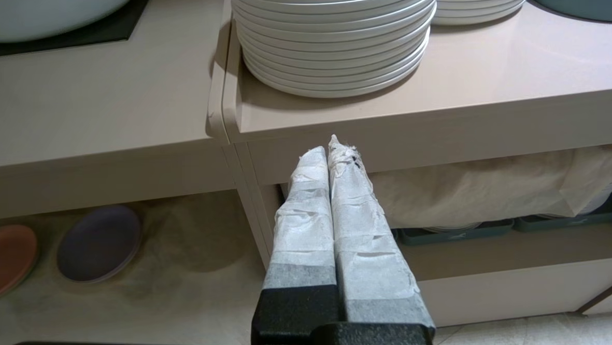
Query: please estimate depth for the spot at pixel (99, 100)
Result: I'd estimate 0.409 m.
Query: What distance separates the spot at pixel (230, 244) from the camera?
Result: That's 0.716 m.
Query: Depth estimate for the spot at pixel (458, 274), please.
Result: It's about 0.740 m away.
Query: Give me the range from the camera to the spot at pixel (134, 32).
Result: Maybe 0.535 m.
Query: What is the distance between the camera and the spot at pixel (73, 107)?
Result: Approximately 0.405 m.
